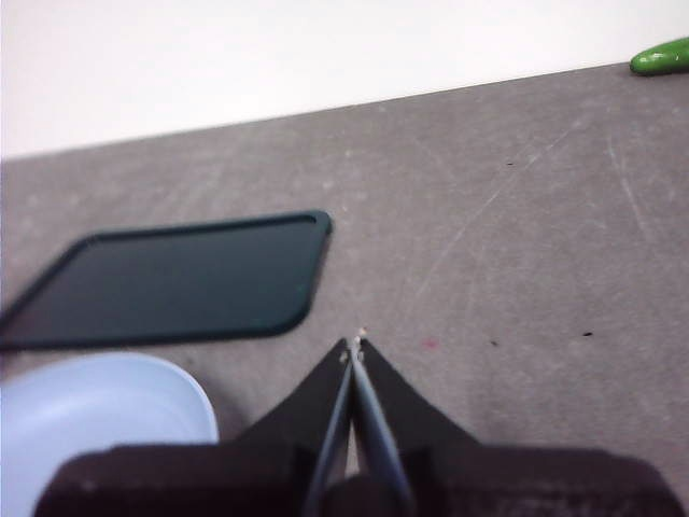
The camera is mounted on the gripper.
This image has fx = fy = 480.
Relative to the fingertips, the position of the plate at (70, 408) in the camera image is lower.
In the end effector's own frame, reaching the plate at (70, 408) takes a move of 178 mm left, 128 mm down and 137 mm forward.
